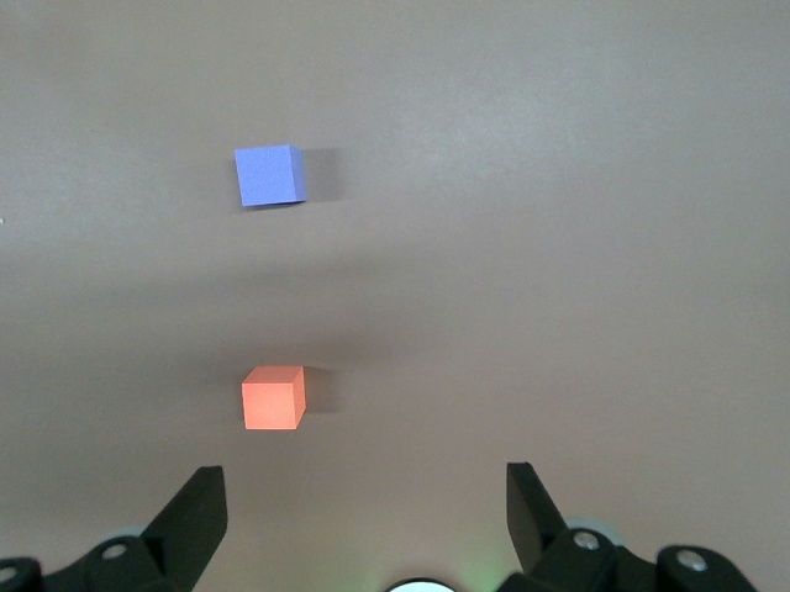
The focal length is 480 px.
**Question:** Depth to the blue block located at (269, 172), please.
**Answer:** 51.0 cm

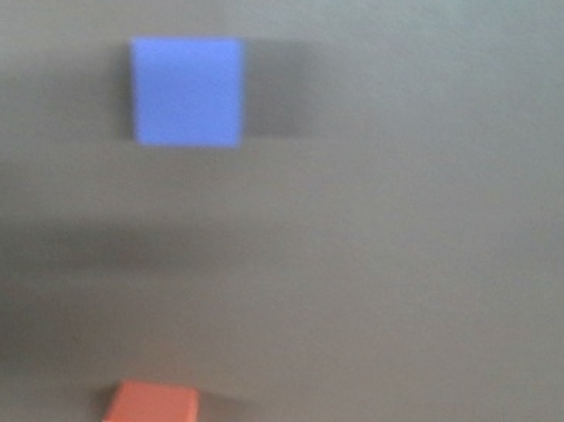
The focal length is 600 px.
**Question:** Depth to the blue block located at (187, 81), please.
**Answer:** 34.2 cm

